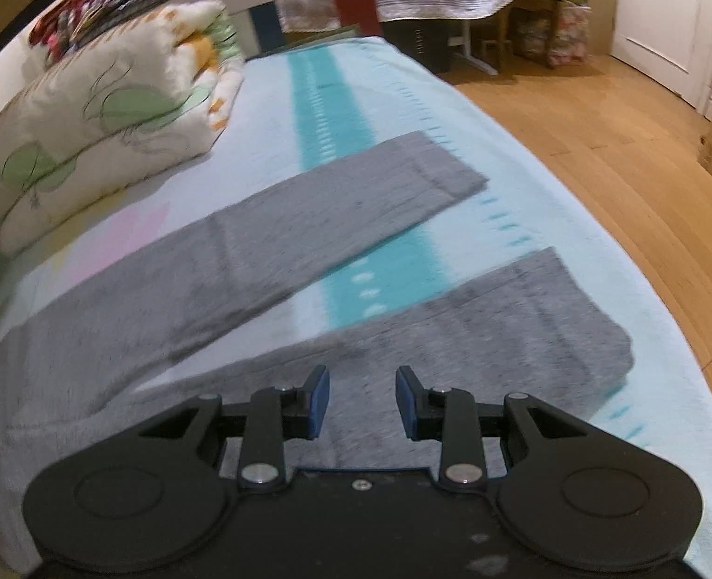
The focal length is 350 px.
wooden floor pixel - (611, 137)
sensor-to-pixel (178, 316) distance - 33.7 centimeters.
